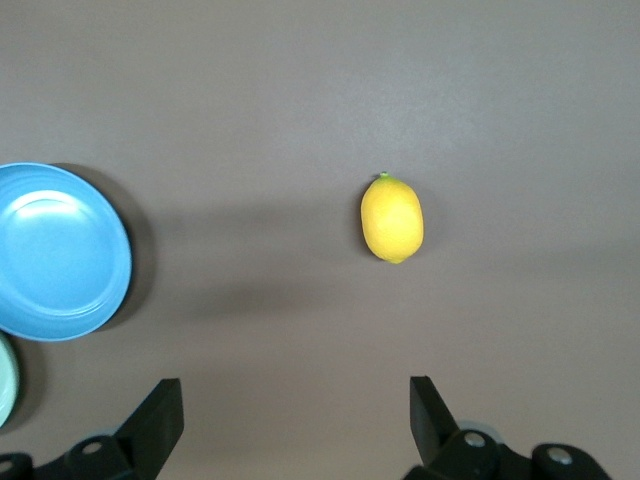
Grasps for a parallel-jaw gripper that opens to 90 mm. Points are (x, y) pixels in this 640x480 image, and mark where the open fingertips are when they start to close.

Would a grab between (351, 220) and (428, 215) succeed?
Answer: Yes

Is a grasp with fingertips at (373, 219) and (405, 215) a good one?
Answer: No

